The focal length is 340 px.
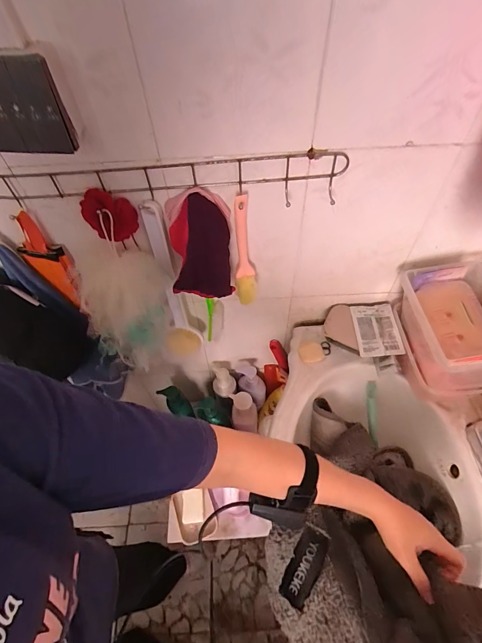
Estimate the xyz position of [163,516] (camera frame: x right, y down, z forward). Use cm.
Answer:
(-28.0, 70.1, 120.8)

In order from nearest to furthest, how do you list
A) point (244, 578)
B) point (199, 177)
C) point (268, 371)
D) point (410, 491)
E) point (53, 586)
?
point (53, 586) < point (199, 177) < point (410, 491) < point (268, 371) < point (244, 578)

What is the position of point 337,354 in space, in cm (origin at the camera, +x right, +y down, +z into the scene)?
(19.5, 6.6, 67.8)

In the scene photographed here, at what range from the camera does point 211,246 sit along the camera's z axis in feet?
1.667

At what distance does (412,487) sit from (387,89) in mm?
593

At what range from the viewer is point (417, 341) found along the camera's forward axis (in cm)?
59.9

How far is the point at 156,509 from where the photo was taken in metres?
1.229

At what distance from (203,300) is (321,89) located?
397mm

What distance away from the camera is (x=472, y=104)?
1.294 feet

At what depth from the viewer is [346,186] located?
46.9 centimetres

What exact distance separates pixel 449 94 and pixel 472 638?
57.3 centimetres

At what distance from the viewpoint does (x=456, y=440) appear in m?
0.584

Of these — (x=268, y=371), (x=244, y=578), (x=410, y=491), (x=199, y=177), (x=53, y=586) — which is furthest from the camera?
(x=244, y=578)

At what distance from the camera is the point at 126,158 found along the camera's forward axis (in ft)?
1.383

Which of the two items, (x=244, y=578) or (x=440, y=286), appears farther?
(x=244, y=578)

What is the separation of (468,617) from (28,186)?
728 mm

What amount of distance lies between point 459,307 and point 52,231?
26.36 inches

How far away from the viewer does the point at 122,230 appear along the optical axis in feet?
1.605

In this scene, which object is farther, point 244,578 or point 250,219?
point 244,578

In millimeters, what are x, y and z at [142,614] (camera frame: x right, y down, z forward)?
(-311, 921, 1056)

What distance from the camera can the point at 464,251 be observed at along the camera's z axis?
0.569 metres

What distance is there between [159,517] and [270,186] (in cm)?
120.9

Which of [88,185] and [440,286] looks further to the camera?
[440,286]
